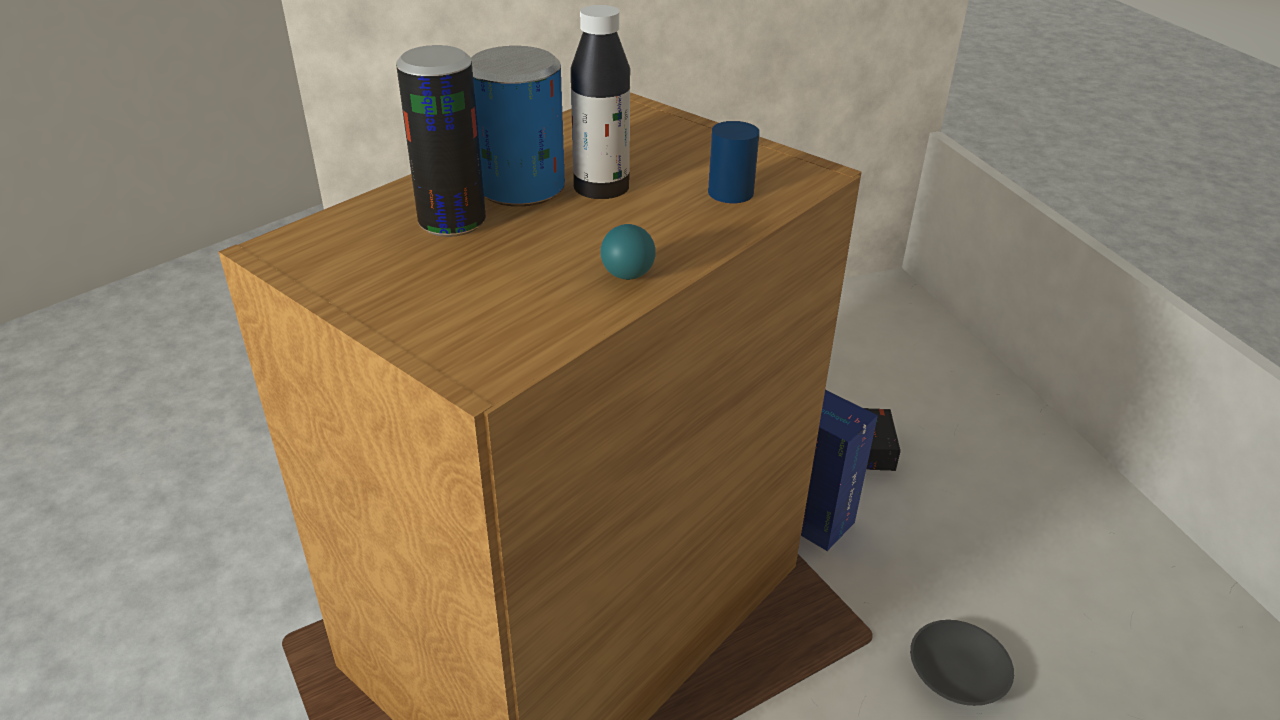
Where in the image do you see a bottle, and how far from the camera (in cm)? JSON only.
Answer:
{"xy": [600, 106], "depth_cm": 75.1}

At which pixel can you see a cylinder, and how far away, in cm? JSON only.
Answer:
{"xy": [733, 161], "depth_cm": 77.5}

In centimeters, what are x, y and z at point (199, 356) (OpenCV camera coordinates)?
(-128.2, -1.0, 279.9)

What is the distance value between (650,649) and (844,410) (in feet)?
1.212

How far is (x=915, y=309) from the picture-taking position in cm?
160.1

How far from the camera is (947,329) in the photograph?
5.104 ft

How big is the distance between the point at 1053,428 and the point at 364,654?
973mm

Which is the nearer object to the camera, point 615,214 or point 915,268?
point 615,214

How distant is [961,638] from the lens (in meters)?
1.059

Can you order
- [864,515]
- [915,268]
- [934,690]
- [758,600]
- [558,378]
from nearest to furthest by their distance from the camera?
[558,378] → [934,690] → [758,600] → [864,515] → [915,268]

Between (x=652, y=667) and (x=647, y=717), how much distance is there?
78 mm

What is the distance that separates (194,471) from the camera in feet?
7.923

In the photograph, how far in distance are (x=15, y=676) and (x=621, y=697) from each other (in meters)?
1.642

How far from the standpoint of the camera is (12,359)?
2773 mm

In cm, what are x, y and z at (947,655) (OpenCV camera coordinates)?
(33.5, 32.2, 104.8)

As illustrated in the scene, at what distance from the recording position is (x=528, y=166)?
763 mm

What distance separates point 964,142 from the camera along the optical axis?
4091mm

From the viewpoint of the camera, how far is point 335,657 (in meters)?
1.014

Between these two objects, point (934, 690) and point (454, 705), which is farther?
point (934, 690)
